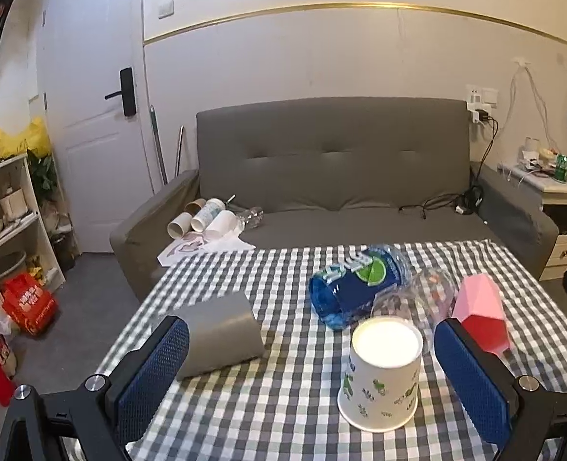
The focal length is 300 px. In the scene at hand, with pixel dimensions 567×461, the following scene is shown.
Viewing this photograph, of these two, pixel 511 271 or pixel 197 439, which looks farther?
pixel 511 271

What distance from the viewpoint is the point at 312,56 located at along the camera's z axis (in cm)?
110.7

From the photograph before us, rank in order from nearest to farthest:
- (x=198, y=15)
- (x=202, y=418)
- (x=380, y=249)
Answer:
(x=202, y=418) → (x=380, y=249) → (x=198, y=15)

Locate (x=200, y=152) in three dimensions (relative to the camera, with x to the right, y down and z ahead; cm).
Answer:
(-36.6, -34.1, 125.1)

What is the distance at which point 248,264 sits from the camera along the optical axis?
477mm

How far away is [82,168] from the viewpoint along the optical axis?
1.513 meters

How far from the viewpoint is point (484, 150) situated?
1098 mm

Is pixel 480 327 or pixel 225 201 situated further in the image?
pixel 225 201

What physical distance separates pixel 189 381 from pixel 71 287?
1.632m

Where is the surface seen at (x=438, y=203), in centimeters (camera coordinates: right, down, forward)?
(62.5, -11.2, 109.8)

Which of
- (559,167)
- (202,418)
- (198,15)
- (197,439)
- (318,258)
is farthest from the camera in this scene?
(198,15)

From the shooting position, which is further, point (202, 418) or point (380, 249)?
point (380, 249)

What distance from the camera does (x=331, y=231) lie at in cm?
100.6

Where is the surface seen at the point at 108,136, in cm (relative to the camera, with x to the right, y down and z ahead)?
(-97.8, -51.4, 140.2)

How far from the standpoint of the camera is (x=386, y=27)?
3.268 feet

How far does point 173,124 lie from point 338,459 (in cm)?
145.5

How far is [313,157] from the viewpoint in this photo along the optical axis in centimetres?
116.6

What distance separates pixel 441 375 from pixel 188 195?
1173 millimetres

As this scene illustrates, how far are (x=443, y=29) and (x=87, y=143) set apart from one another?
1.931 m

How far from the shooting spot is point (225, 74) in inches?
46.93

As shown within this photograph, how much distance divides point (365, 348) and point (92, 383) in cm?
17.7

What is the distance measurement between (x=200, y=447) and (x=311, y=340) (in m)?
0.166

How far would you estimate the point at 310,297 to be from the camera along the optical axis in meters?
0.349
